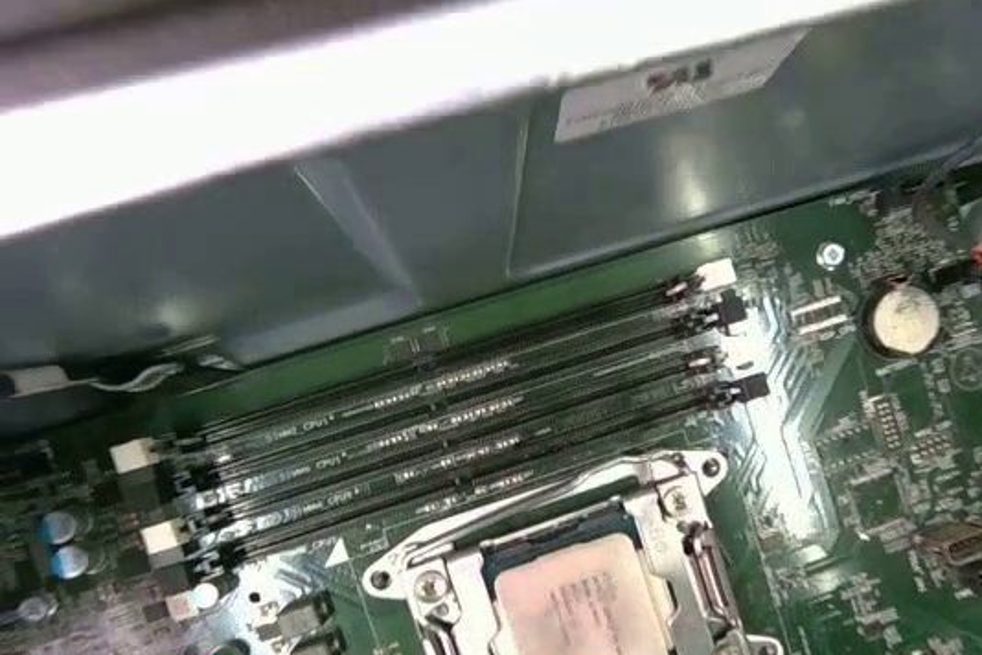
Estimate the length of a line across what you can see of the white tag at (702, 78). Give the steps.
Real size ≈ 2.9 cm
Endpoints: (559, 116), (787, 56)
Apparent size = √((787 - 559)² + (116 - 56)²) = 236 px
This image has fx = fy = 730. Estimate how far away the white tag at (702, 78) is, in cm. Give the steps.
Distance from the camera = focal length × real size / apparent size = 730 × 2.9 / 236 = 9.0 cm
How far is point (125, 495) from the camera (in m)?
0.170
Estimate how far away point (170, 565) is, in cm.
16.9
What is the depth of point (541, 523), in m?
0.193
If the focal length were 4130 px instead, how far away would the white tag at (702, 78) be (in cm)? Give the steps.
Distance from the camera = focal length × real size / apparent size = 4130 × 2.9 / 236 = 50.8 cm
